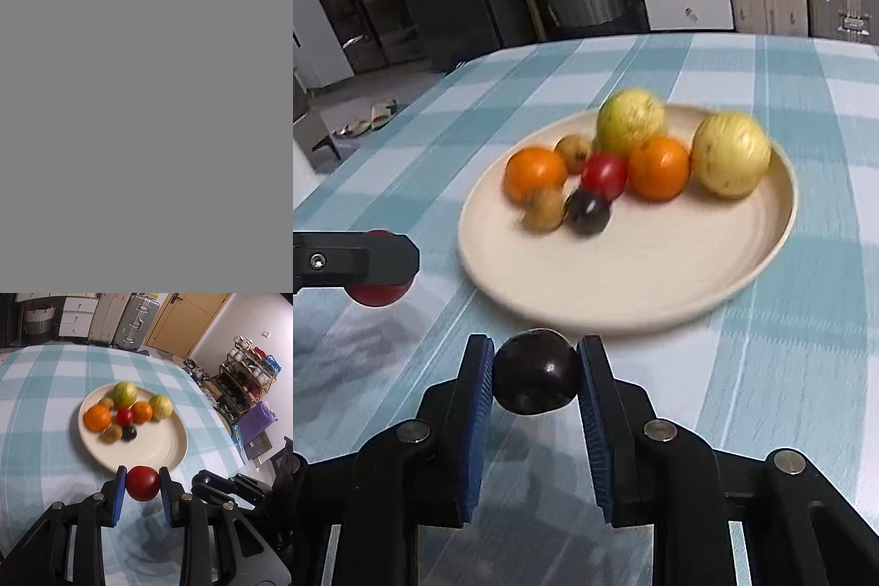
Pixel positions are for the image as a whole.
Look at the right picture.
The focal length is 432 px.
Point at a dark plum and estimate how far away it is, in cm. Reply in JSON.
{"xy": [536, 371], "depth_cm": 11.4}
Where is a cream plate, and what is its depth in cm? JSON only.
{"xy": [654, 280], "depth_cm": 21.9}
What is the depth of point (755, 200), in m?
0.235
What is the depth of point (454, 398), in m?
0.092
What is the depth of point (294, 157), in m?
0.598
